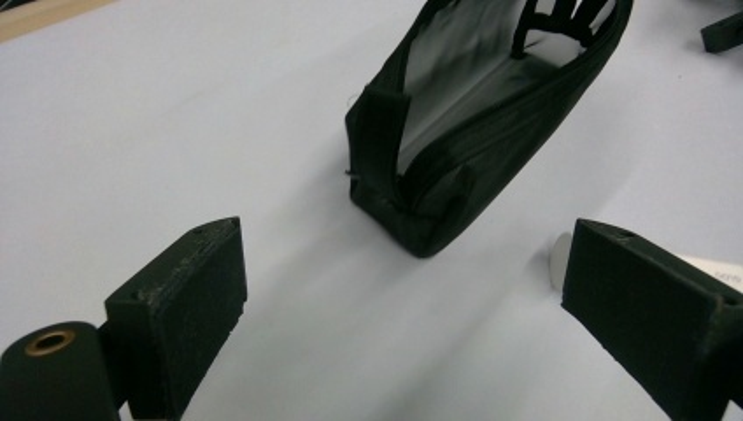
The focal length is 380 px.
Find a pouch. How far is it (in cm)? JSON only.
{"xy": [493, 65], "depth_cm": 27.8}
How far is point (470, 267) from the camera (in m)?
0.192
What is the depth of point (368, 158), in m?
0.149
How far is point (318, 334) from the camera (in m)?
0.173
